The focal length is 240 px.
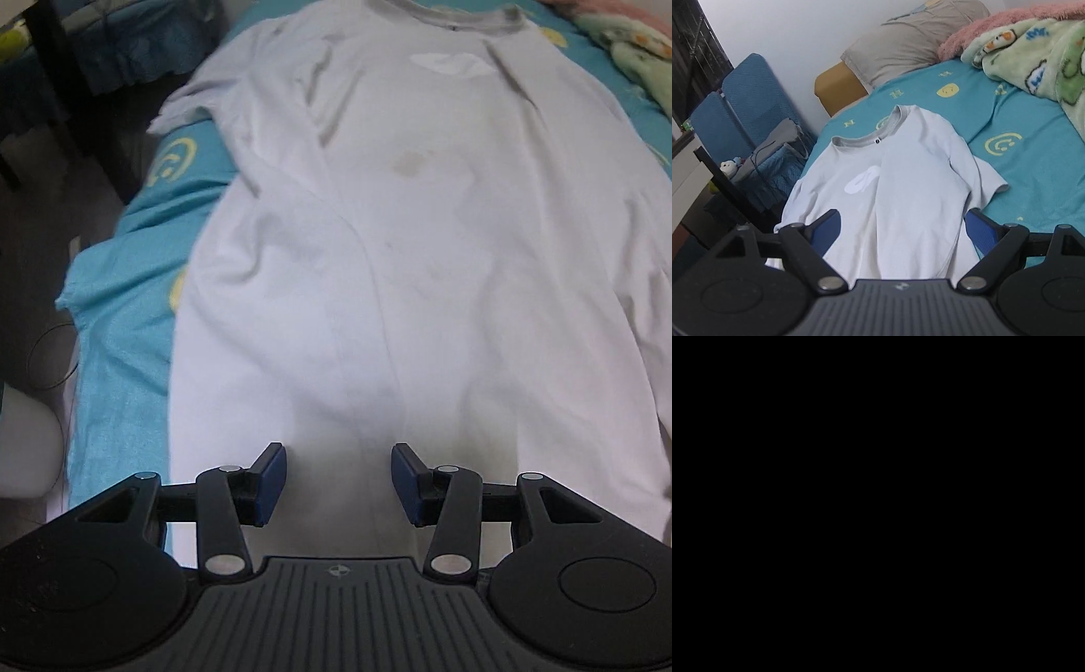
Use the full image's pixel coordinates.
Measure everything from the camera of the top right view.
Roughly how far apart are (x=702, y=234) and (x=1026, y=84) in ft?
6.376

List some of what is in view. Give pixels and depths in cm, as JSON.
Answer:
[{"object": "teal smiley-print bedsheet", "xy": [1040, 161], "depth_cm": 31.7}, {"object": "grey pillow", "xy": [915, 39], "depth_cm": 89.4}]

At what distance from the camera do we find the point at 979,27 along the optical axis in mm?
631

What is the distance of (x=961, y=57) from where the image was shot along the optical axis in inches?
26.11

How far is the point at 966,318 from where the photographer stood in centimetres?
4.4

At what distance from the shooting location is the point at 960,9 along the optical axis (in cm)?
84.2

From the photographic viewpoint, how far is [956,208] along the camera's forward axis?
0.292 metres

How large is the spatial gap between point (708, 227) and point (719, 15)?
1.440m

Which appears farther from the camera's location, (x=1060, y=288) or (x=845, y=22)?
(x=845, y=22)

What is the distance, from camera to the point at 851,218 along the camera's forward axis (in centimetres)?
41.5

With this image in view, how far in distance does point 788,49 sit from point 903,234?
121.2cm

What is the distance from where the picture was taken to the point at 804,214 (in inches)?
19.79

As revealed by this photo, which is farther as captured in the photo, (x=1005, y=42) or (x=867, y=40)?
(x=867, y=40)

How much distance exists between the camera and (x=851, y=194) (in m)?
0.479

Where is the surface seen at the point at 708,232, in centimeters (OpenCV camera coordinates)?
(-127.7, 48.7, 144.5)

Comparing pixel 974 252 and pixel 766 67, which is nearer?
pixel 974 252

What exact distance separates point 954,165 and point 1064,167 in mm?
176

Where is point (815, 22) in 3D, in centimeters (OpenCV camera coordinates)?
(-33.6, -73.0, 105.4)
